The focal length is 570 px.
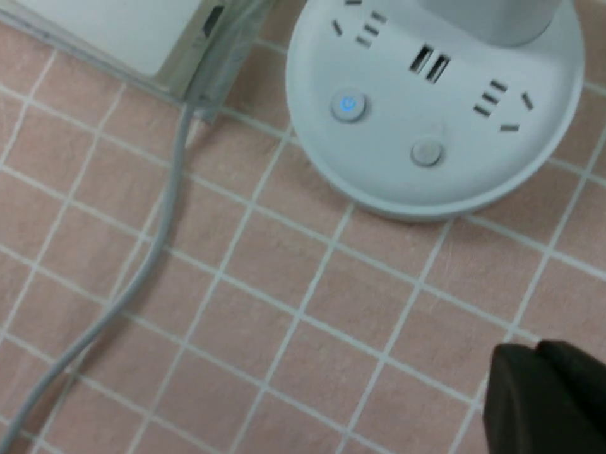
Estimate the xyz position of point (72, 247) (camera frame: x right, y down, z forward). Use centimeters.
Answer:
(-12.6, 1.1, 31.5)

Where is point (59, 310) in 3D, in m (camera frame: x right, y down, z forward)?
(-0.133, 0.046, 0.314)

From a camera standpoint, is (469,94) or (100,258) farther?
(100,258)

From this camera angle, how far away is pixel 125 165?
0.314m

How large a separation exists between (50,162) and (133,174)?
0.049 m

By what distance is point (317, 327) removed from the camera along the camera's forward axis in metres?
0.293

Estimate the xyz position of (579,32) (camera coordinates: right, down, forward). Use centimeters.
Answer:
(12.4, -8.7, 25.7)

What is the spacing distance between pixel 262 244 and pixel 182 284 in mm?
49

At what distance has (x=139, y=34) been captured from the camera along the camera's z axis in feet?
0.913

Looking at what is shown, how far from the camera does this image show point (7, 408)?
0.316 metres

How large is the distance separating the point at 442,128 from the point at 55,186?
0.210m

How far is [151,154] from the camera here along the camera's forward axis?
312 millimetres

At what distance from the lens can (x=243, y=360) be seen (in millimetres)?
298

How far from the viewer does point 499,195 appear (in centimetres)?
25.8

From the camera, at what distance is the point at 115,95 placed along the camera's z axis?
0.317 metres

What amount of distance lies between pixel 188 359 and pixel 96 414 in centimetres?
5.9

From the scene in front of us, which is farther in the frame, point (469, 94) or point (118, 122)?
point (118, 122)

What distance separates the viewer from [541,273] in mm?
279

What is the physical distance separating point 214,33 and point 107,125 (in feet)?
0.257

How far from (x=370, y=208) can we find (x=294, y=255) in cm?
4.9
